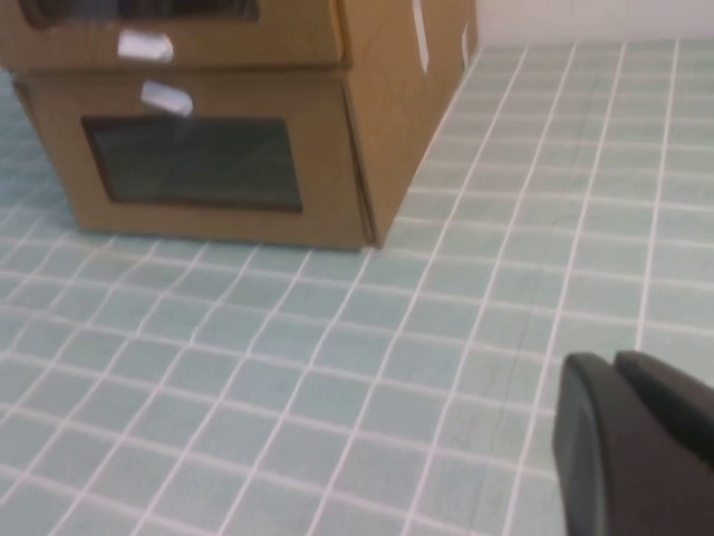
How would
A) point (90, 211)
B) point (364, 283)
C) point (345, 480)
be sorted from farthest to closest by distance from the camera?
point (90, 211), point (364, 283), point (345, 480)

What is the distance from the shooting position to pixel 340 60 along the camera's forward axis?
43.0 cm

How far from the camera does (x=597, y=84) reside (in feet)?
2.170

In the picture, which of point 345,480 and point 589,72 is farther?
point 589,72

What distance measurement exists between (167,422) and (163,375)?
4.4 centimetres

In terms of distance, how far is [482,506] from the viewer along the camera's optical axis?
1.153 feet

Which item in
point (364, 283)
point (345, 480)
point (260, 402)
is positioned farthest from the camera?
point (364, 283)

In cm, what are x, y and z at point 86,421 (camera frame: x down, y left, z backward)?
(9.7, 17.3, -45.1)

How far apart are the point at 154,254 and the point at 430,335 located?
268 millimetres

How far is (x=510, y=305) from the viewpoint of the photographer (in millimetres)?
457

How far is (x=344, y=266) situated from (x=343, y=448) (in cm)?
16.9

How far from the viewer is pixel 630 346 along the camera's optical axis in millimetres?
413

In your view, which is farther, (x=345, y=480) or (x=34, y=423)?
(x=34, y=423)

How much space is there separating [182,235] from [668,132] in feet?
1.394

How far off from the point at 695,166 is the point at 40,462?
0.521m

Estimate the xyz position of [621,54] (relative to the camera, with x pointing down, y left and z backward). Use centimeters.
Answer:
(-22.8, -28.1, -69.9)

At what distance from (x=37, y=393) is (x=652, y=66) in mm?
622

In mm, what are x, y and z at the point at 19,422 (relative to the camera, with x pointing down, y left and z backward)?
(100, 223, -463)

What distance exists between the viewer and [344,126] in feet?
1.510

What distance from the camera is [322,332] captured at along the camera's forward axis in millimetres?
473

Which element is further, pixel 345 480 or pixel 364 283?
pixel 364 283

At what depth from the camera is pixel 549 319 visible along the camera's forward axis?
1.446ft

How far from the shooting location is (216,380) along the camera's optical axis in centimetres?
45.7
